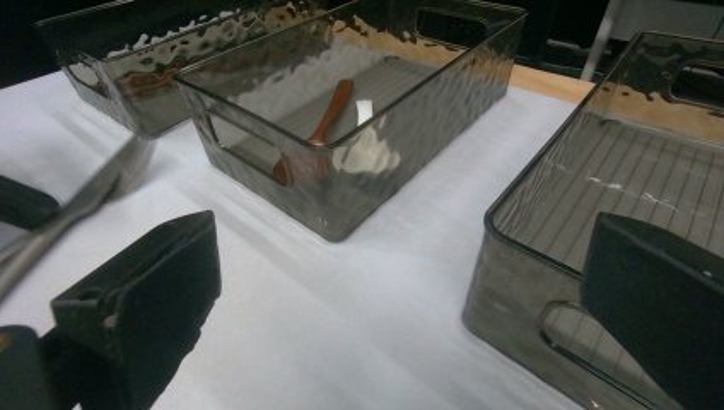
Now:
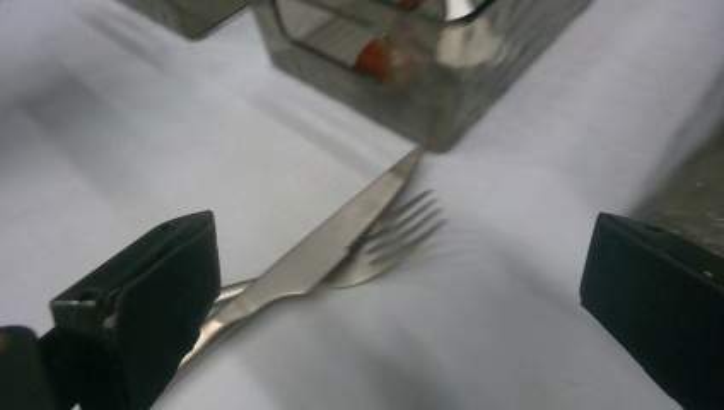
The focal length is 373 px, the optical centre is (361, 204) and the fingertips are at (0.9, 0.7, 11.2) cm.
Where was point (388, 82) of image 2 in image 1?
[290, 185]
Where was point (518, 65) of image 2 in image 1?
[405, 172]
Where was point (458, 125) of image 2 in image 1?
[350, 220]
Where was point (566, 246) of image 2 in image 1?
[426, 321]
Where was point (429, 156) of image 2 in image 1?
[326, 244]
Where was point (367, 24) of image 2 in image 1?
[271, 143]
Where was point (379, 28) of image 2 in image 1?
[280, 146]
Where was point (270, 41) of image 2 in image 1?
[208, 146]
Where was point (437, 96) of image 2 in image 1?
[324, 198]
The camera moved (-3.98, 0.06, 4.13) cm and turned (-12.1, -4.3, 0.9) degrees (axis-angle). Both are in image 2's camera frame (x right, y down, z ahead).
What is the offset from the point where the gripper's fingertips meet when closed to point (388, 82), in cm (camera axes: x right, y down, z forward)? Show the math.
Same point in image 1: (290, 185)
Lens distortion: small
With the camera's turn undone = (290, 185) rotated by (12.1, 4.3, -0.9) degrees = (316, 106)
Shift in x = 316 − 388 = -72 px
Pixels from centre = 316 − 361 = -45 px
Depth = (focal length × move right − pixels from centre × move ahead) ÷ shift = (373 × (-3.98) − (-45) × 4.13) ÷ (-72) = (-1484.54 − (-185.85)) ÷ (-72) = -1298.69 ÷ (-72) = 18.0 cm
Right of the camera = (x − centre x) × depth ÷ focal length = (388 − 361) × 18.0 ÷ 373 = 1.3 cm
Down from the camera = (y − centre y) × depth ÷ focal length = (82 − 204) × 18.0 ÷ 373 = -5.9 cm
Offset = (right, down, depth) − fingertips = (1.3, -5.9, 18.0) − (0.9, 0.7, 11.2) = (0.4, -6.6, 6.8) cm
Would closing now pinch that exact spot? no
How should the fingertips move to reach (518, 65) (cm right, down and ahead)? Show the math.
Same point in image 1: (405, 172)
Lens distortion: small
With the camera's turn undone = (405, 172) rotated by (12.1, 4.3, -0.9) degrees = (435, 88)
Shift in x = 435 − 518 = -83 px
Pixels from centre = 435 − 361 = 74 px
Depth = (focal length × move right − pixels from centre × move ahead) ÷ shift = (373 × (-3.98) − 74 × 4.13) ÷ (-83) = (-1484.54 − 305.62) ÷ (-83) = -1790.16 ÷ (-83) = 21.6 cm
Right of the camera = (x − centre x) × depth ÷ focal length = (518 − 361) × 21.6 ÷ 373 = 9.1 cm
Down from the camera = (y − centre y) × depth ÷ focal length = (65 − 204) × 21.6 ÷ 373 = -8.0 cm
Offset = (right, down, depth) − fingertips = (9.1, -8.0, 21.6) − (0.9, 0.7, 11.2) = (8.2, -8.7, 10.4) cm
Would closing now pinch that exact spot? no
